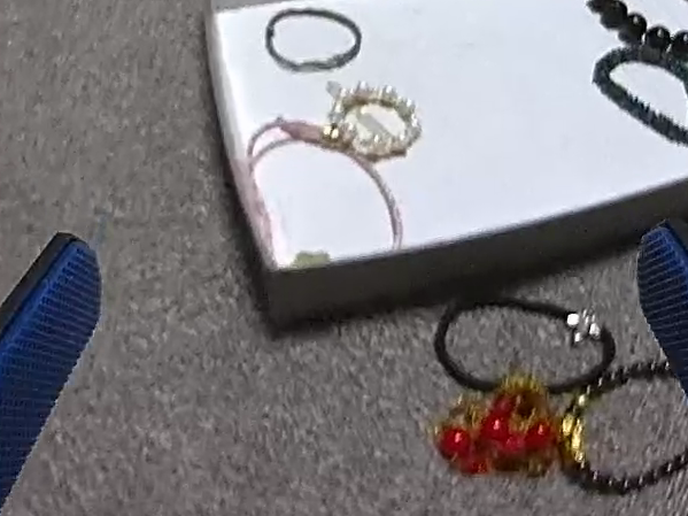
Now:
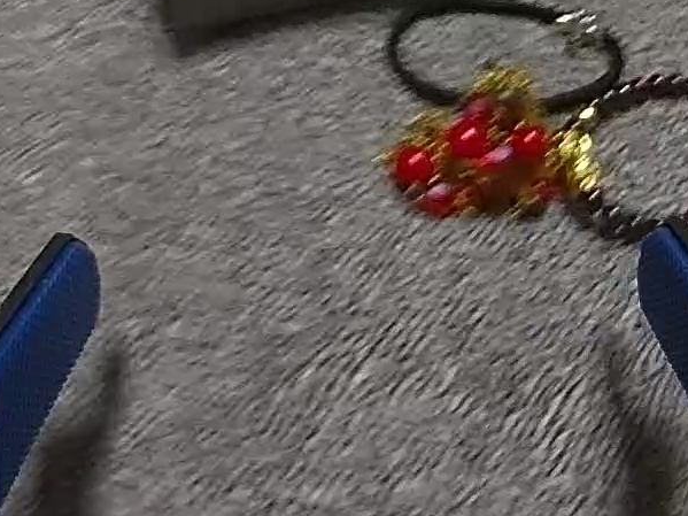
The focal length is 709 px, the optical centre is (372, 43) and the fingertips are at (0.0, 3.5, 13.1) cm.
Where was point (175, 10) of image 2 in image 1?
[272, 311]
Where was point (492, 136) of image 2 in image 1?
[513, 418]
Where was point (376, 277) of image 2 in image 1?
out of view
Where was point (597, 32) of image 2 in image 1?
[596, 329]
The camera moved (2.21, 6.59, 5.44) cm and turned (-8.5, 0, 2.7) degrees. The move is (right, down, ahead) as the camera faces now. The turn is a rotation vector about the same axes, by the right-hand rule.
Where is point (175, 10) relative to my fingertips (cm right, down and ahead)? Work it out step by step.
Same point in image 1: (272, 311)
Lens distortion: too large to triangulate
Depth by eye ~ 18.2 cm
Right of the camera ~ -5.2 cm
Down from the camera ~ -0.9 cm
Offset = (right, down, depth) - fingertips = (-5.2, -0.9, 18.2) - (0.0, 3.5, 13.1) = (-5.2, -4.4, 5.1) cm
If I closed now, would that point be between the fingertips? no
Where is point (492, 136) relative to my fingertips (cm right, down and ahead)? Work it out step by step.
Same point in image 1: (513, 418)
Lens distortion: too large to triangulate
Depth by eye ~ 15.6 cm
Right of the camera = (x - centre x) * depth / focal length = (492 - 372) * 15.6 / 709 = 2.6 cm
Down from the camera = (y - centre y) * depth / focal length = (136 - 43) * 15.6 / 709 = 2.0 cm
Offset = (right, down, depth) - fingertips = (2.6, 2.0, 15.6) - (0.0, 3.5, 13.1) = (2.6, -1.5, 2.5) cm
If I closed now, would that point be between the fingertips? no
